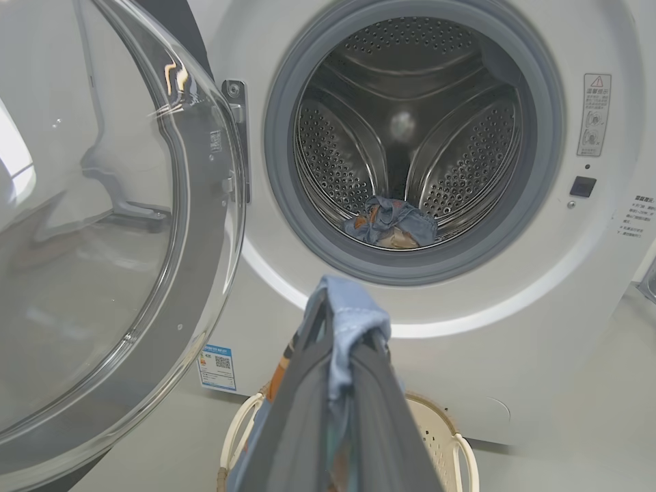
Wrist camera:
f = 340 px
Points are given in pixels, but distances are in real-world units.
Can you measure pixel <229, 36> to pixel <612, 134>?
I'd say 41.0 cm.
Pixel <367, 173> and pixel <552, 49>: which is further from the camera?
pixel <367, 173>
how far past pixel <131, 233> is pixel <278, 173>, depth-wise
9.2 cm behind.
